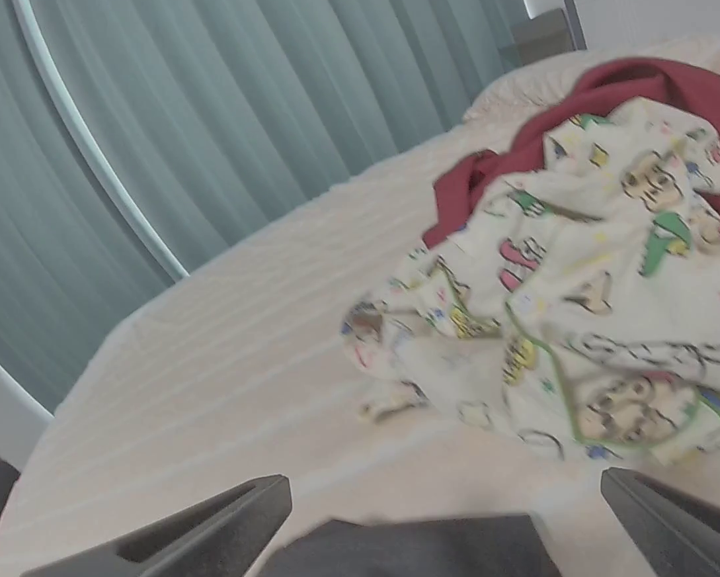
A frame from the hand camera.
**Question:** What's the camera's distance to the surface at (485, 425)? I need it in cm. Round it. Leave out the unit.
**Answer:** 17

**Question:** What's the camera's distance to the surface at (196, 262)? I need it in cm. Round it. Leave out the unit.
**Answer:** 149

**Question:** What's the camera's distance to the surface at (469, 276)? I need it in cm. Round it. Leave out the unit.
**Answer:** 22

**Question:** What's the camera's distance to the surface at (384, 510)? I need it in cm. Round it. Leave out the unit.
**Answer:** 18

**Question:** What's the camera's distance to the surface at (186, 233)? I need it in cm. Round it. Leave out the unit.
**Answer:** 143

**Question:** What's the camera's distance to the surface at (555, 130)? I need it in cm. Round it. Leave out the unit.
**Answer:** 24

